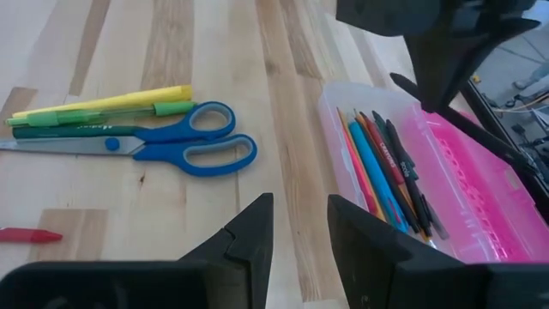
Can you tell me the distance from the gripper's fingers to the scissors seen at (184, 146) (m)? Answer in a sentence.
The fingertips are 0.154 metres from the scissors seen at (184, 146).
